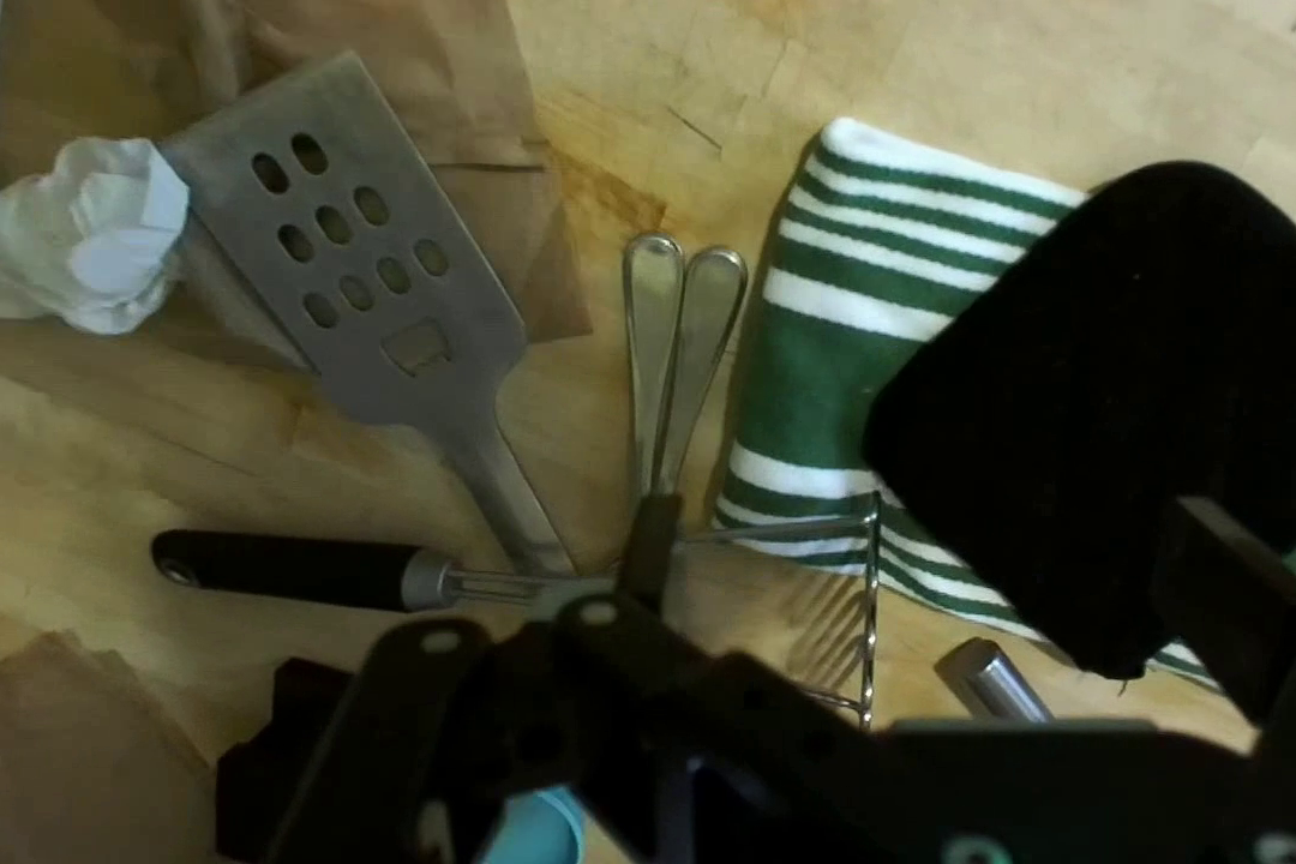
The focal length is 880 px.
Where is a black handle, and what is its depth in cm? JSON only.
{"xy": [319, 571], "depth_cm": 36.1}
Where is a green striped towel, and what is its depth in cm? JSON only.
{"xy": [906, 223], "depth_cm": 30.3}
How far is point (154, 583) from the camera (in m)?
0.401
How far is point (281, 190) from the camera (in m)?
0.322
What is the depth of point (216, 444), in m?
0.374
